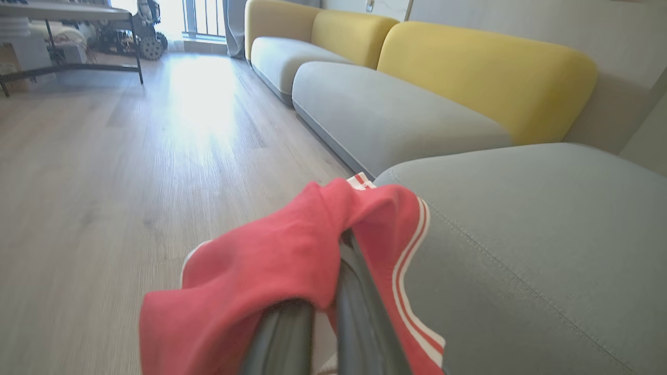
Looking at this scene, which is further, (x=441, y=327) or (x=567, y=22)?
(x=567, y=22)

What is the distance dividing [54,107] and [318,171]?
4.785 ft

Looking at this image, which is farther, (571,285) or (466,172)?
(466,172)

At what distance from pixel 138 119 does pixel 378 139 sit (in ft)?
4.111

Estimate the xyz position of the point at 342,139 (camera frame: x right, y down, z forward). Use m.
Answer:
(0.048, -0.183, 1.146)

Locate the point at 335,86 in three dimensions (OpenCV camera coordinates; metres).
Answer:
(0.021, -0.438, 1.195)

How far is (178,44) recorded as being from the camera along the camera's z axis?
2921mm

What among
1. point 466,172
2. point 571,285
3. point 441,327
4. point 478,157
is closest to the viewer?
point 571,285

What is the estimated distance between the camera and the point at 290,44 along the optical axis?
201.9 centimetres

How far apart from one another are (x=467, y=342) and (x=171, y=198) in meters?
0.899

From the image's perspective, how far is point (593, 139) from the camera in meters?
1.004

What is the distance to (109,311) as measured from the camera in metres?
0.522

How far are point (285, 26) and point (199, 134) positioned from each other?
180.1 centimetres

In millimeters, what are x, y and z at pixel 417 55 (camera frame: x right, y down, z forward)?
(484, -700, 1418)

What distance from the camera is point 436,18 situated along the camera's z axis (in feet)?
5.300

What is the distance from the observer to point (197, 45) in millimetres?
3013

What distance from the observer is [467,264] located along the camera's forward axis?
0.389 metres

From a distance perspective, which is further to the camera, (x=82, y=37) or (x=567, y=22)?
(x=82, y=37)

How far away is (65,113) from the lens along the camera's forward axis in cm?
123.8

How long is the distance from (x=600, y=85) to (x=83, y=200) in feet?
6.289

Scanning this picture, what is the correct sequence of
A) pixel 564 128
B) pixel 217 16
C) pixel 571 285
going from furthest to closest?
pixel 217 16 > pixel 564 128 > pixel 571 285

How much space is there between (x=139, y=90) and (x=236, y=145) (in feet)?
3.340

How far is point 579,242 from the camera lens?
380mm
